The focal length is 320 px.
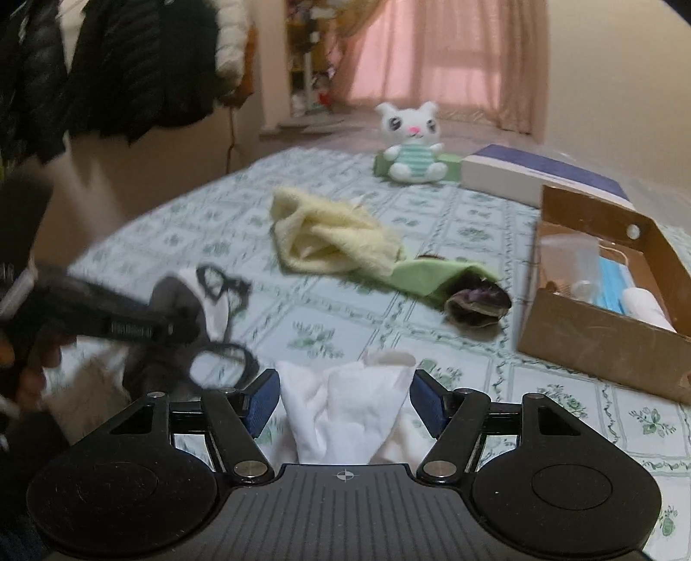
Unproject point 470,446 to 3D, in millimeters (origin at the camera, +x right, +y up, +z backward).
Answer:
(29, -34, -65)

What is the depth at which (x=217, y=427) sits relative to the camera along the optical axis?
0.071 meters

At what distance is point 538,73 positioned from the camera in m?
1.113

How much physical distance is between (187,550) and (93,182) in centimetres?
152.3

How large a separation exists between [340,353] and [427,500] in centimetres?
20.6

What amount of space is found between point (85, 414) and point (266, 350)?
0.575 feet

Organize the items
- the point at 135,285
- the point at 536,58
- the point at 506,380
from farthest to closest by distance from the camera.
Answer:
the point at 536,58
the point at 135,285
the point at 506,380

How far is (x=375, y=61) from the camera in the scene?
5.914ft

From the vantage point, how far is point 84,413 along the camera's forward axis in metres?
0.195

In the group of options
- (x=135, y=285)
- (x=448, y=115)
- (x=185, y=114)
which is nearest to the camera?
(x=135, y=285)

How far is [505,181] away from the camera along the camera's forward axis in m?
0.519

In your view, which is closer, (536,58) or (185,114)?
(185,114)

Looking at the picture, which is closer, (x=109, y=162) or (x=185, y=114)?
(x=185, y=114)

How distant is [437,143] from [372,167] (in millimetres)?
171

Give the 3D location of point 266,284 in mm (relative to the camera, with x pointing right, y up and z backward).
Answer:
(-81, 15, -332)

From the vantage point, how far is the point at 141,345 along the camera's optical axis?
0.171 m

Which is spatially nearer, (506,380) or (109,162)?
(506,380)

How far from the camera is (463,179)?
571 millimetres

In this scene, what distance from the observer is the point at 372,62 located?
5.940 ft

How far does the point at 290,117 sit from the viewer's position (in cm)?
176.7

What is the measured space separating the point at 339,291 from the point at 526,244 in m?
0.276

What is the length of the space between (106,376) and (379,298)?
272 millimetres

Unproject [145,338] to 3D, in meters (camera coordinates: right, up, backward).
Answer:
(-0.123, -0.025, -0.173)
